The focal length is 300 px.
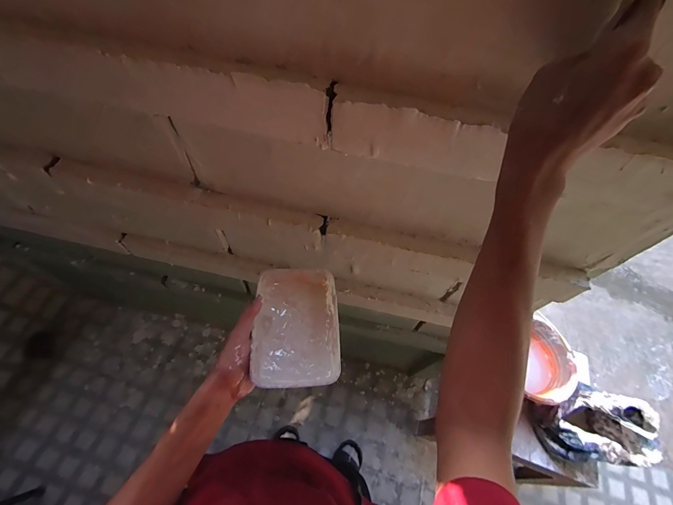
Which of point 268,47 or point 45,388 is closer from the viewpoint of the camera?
point 268,47

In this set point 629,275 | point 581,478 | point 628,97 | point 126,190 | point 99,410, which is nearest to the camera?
point 628,97

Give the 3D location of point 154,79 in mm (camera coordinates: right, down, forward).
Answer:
(-248, -237, 409)

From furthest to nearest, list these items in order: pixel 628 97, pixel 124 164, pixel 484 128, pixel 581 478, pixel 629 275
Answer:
pixel 629 275 → pixel 581 478 → pixel 124 164 → pixel 484 128 → pixel 628 97

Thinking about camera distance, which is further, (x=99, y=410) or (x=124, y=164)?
(x=99, y=410)

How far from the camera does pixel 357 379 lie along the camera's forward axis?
4.810 feet

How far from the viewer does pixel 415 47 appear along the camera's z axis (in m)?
0.330

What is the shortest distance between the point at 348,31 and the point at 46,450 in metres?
1.742

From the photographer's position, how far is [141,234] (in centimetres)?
85.5

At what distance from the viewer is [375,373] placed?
4.823 feet

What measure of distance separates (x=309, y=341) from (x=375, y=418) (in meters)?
1.184

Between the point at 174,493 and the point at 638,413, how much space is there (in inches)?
46.75

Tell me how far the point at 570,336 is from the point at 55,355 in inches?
103.37

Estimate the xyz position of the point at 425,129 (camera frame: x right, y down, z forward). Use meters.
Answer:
(0.111, -0.154, 0.374)

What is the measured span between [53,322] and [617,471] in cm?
262.8

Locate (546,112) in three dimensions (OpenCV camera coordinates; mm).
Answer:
(160, -107, 229)

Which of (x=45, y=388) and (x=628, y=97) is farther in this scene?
(x=45, y=388)

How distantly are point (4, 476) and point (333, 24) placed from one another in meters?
1.787

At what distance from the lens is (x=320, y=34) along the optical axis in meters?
0.349

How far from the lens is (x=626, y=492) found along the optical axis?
1.283 metres

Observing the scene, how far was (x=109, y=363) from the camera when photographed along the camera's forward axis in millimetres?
1327

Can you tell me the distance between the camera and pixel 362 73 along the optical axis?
37.0 centimetres

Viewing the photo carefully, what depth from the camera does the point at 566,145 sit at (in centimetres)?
22.9
